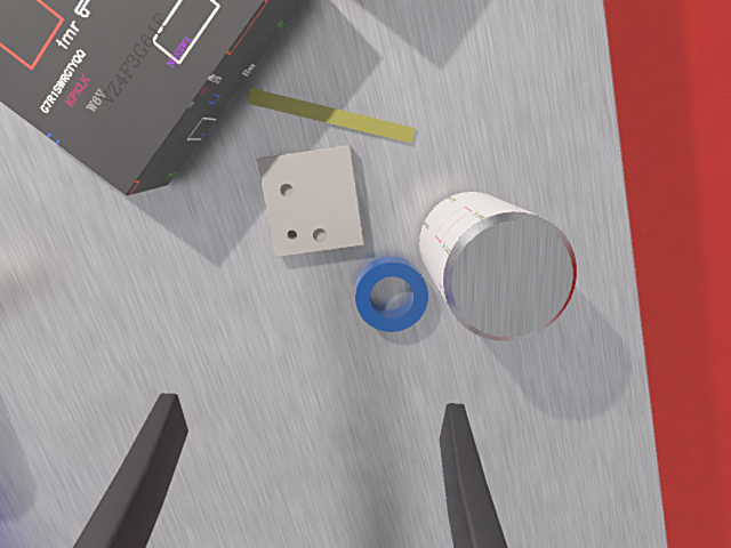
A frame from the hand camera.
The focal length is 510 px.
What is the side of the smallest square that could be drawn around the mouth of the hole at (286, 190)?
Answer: About 0.9 cm
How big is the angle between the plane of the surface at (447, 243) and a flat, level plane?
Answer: About 90°
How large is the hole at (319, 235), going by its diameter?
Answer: About 1.0 cm
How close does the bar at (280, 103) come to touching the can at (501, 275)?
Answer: About 4.7 cm
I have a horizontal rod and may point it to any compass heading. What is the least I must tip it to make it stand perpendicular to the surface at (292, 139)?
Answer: About 90°
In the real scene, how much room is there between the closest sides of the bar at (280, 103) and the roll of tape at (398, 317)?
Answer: About 8.4 cm
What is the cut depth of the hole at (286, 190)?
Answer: About 0.5 cm
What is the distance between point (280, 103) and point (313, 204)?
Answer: About 7.3 cm
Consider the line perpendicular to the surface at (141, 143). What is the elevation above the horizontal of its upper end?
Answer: About 90°
